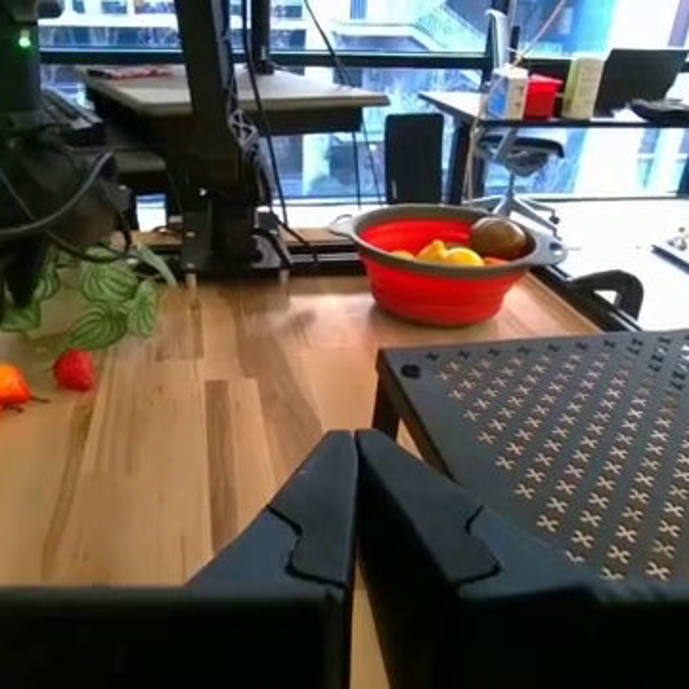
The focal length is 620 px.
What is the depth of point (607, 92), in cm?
266.0
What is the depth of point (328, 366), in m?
0.57
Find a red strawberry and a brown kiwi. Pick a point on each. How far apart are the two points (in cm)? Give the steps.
Red strawberry: pixel (75, 366), depth: about 51.7 cm
Brown kiwi: pixel (496, 236), depth: about 65.8 cm
Offset across the image: about 41.7 cm
Depth offset = 65.8 - 51.7 = 14.1 cm
Total distance = sqrt(offset across the image^2 + depth offset^2) = sqrt(41.7^2 + 14.1^2) = 44.0 cm
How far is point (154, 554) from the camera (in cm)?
36.6
